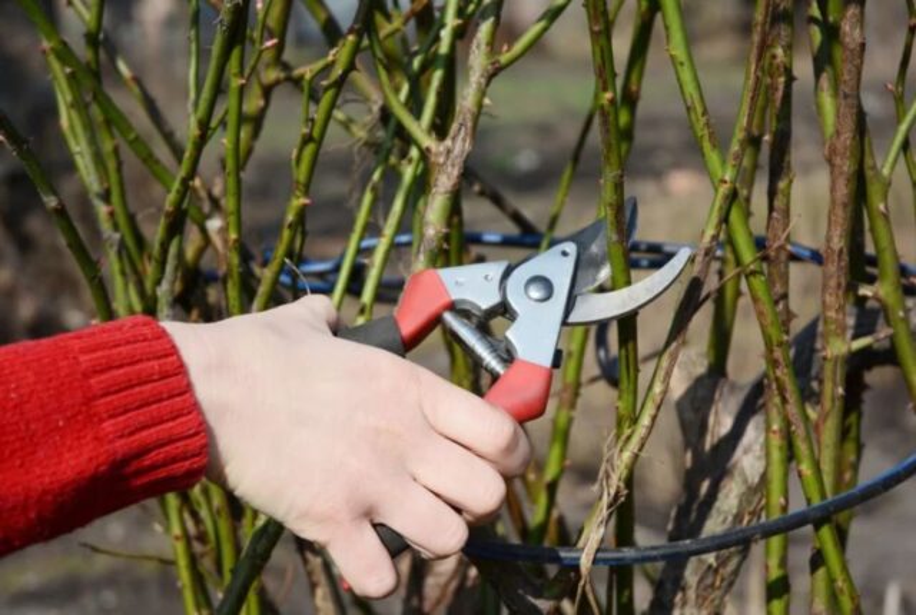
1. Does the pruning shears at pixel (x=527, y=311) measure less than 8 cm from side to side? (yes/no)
yes
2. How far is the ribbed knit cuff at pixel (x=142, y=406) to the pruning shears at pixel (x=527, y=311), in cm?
15.7 cm
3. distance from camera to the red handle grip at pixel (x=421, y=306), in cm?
80.9 cm
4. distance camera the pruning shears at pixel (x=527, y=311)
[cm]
81.9 cm
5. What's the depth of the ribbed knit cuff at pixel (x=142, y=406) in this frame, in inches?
29.0 in
